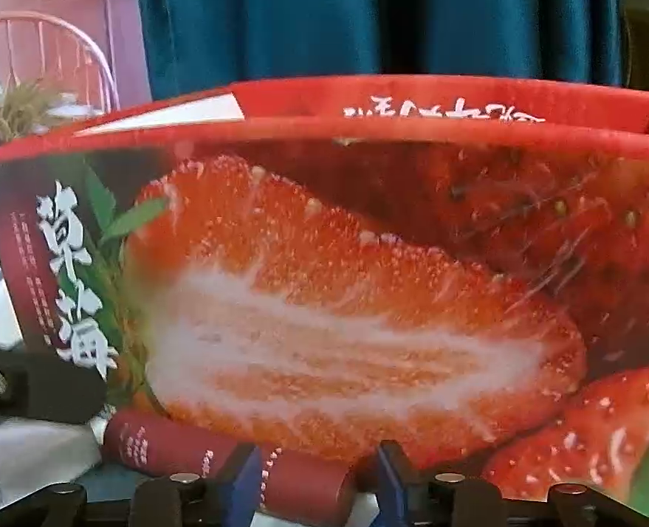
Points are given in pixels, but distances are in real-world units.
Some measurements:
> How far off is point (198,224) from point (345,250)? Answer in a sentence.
It's about 4.8 centimetres.
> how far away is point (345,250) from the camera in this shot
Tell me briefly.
Estimated at 15.0 centimetres.
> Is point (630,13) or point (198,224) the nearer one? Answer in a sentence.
Point (198,224) is closer.
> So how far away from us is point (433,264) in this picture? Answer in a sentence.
Point (433,264) sits about 14.1 centimetres away.
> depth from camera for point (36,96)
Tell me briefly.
Around 83.3 centimetres.
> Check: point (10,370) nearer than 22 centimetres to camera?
yes
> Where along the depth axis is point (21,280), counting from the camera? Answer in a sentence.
I'd say 21.9 centimetres.
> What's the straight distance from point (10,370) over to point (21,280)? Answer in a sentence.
It comes to 13.2 centimetres.
